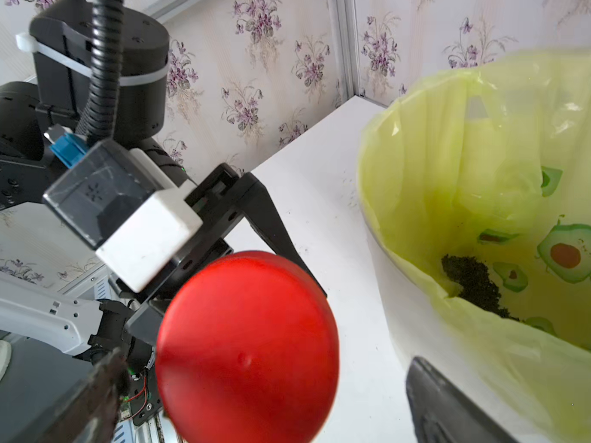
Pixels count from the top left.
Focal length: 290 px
For the jaws to point directly at the red lid at <248, 336>, the camera frame direction is up.
Only counting the approach direction, the red lid at <248, 336> is forward of the fingertip plane by 0.5 cm.
Seen from the wrist camera, the red lid at <248, 336> is offset from the fingertips by 0.5 cm to the left.
